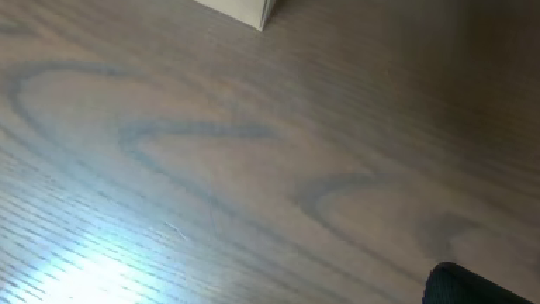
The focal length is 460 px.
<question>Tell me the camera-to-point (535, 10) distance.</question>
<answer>about 0.355 metres</answer>
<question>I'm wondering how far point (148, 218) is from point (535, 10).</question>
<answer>about 0.319 metres</answer>
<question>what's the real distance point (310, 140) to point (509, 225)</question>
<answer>about 0.152 metres</answer>
